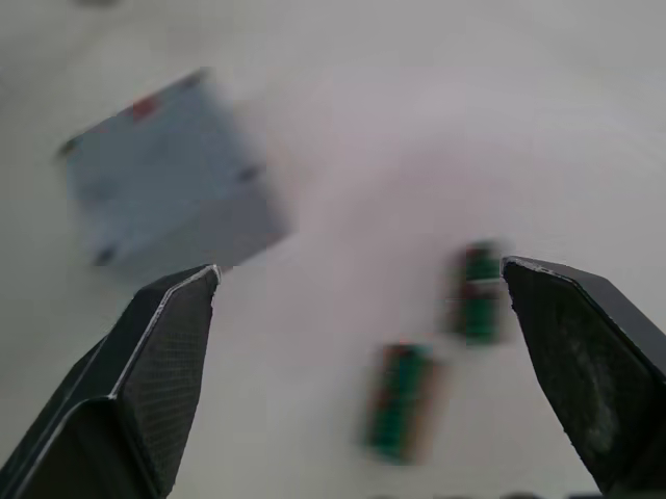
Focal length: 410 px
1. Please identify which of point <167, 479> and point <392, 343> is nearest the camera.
point <167, 479>
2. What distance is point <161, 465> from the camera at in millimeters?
67
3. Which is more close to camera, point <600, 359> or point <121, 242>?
point <600, 359>
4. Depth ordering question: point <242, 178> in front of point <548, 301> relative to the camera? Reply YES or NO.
NO
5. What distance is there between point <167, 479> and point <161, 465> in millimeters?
4
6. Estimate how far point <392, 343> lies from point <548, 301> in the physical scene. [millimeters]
110
